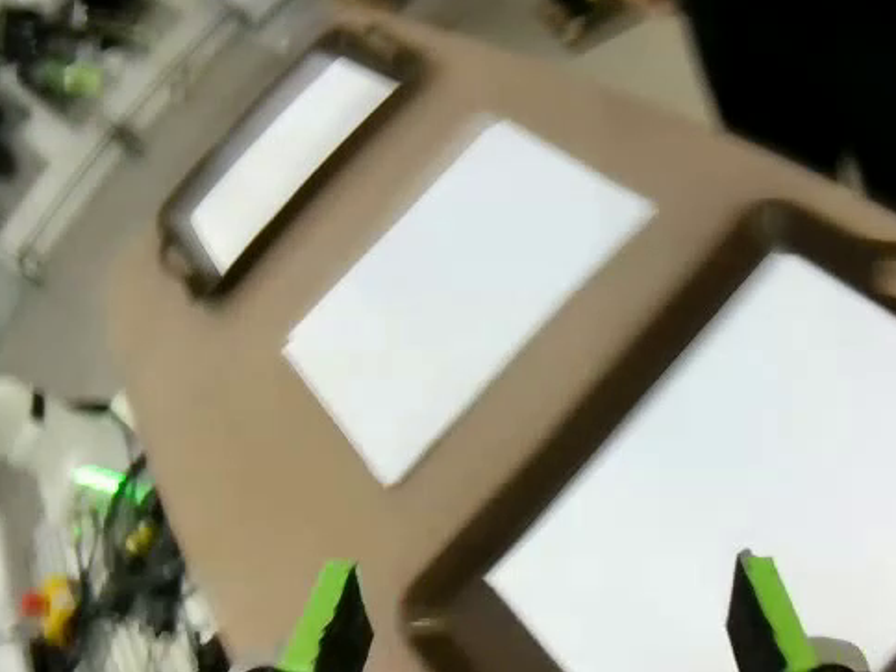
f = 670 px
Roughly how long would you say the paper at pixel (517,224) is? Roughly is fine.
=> It comes to about 0.30 metres.
